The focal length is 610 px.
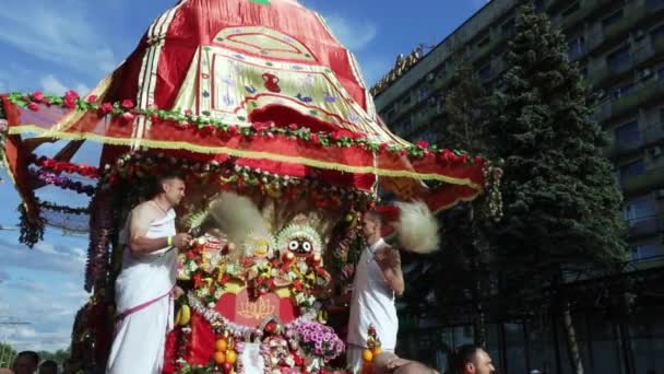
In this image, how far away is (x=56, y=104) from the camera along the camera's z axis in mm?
6008

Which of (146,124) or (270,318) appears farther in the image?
(270,318)

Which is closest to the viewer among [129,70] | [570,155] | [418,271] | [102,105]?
[102,105]

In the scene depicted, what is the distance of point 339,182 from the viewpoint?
27.9 ft

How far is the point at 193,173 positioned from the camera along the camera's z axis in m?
7.58

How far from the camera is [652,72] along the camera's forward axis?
88.4ft

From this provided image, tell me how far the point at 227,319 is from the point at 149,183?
1.95m

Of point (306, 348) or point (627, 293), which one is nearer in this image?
point (306, 348)

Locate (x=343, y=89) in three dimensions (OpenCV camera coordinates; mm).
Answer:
(165, -1409, 8812)

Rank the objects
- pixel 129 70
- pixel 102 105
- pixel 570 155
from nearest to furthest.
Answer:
pixel 102 105 < pixel 129 70 < pixel 570 155

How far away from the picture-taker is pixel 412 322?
2756 cm

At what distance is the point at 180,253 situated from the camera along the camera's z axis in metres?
7.36

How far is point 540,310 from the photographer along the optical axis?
1593 centimetres

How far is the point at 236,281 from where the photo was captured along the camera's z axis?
24.7 ft

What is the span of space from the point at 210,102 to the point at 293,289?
8.37 ft

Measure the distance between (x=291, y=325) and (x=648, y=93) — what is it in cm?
2464

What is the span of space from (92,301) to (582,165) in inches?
500

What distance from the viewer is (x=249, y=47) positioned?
8484 millimetres

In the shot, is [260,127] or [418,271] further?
[418,271]

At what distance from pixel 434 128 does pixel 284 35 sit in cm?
1672

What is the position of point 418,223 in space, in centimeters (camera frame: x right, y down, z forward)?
(93, 39, 652)

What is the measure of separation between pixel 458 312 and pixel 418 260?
265cm

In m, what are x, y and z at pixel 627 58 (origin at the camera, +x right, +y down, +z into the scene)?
(13.68, -5.94, 28.31)
